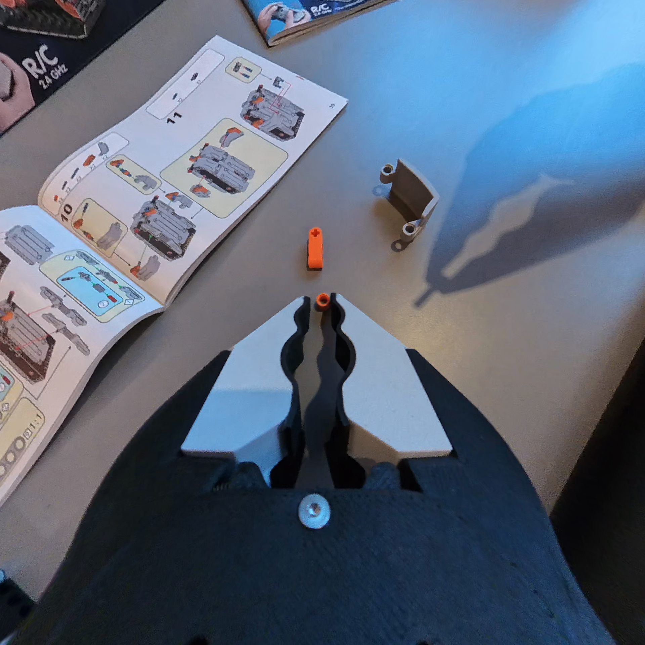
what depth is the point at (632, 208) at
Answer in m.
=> 0.156 meters
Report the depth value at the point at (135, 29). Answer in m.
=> 0.221 meters
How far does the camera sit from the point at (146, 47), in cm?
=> 21.5 centimeters
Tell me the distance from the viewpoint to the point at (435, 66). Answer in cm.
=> 19.1 centimeters
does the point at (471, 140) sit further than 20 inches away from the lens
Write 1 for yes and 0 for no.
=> 0
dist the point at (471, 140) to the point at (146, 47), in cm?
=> 26.0 centimeters
